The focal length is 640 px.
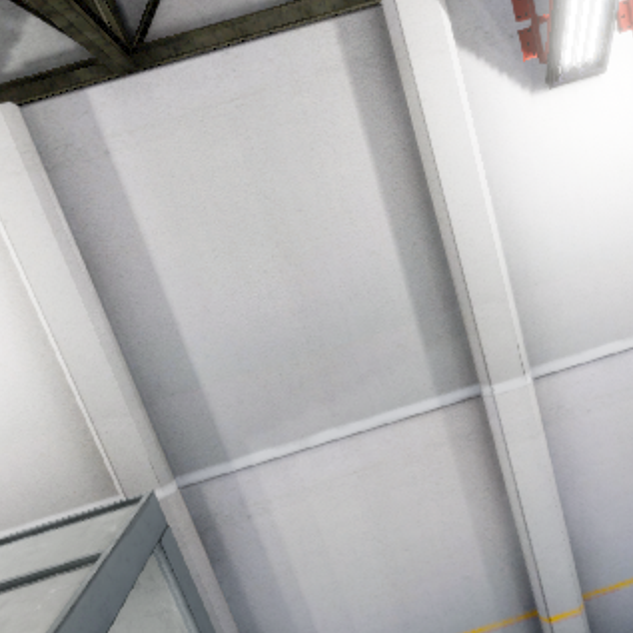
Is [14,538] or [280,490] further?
[280,490]

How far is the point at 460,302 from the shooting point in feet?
22.2

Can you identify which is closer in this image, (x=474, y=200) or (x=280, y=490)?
(x=474, y=200)

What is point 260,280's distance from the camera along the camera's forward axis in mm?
6916

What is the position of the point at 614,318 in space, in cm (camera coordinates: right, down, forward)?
(336, 3, 688)

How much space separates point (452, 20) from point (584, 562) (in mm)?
6178

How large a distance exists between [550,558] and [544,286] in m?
3.18

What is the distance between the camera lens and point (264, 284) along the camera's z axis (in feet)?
22.7

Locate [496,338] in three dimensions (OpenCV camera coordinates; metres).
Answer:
(1.94, 0.26, 6.70)

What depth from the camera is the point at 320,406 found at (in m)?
7.04

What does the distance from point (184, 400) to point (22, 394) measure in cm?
162

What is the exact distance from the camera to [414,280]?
22.6 feet

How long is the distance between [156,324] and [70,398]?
121 centimetres

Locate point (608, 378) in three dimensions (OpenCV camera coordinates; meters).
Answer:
(3.36, 0.71, 6.95)

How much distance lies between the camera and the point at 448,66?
645cm

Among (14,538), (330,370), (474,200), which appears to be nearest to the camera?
(14,538)

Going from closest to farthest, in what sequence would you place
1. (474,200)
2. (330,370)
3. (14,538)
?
1. (14,538)
2. (474,200)
3. (330,370)

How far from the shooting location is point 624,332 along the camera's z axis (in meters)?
6.90

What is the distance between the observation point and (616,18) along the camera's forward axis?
6110 mm

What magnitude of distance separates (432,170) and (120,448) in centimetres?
428

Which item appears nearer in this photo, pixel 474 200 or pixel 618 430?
pixel 474 200

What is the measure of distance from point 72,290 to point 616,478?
6290 mm

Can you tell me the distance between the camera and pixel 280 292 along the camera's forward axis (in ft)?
22.7
